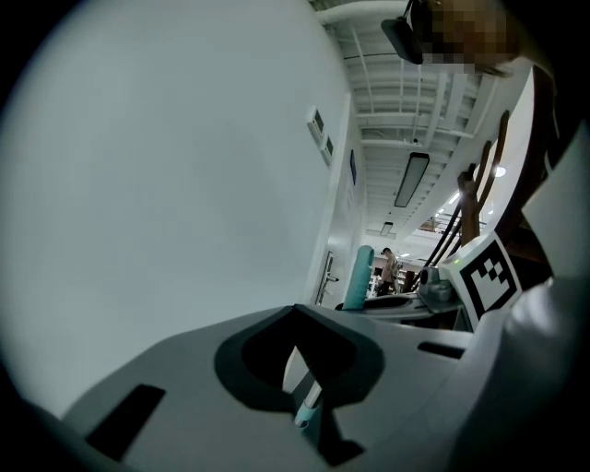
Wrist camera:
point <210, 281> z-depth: 18.0 centimeters
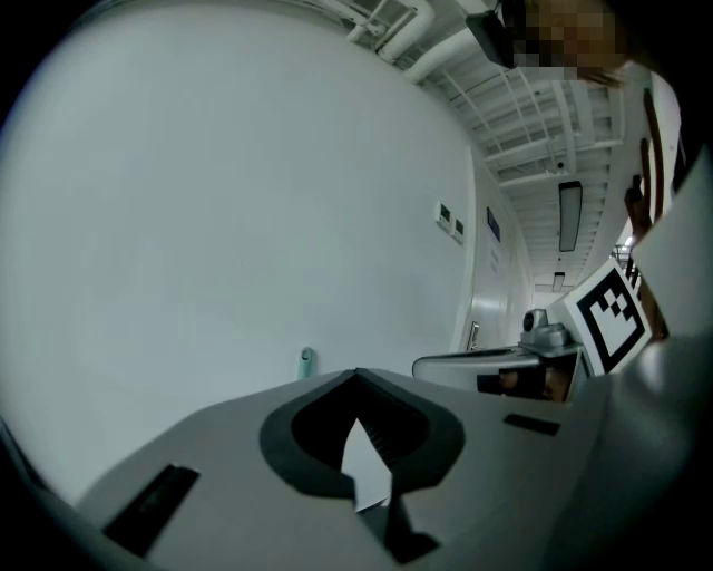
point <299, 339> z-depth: 31.8 centimeters
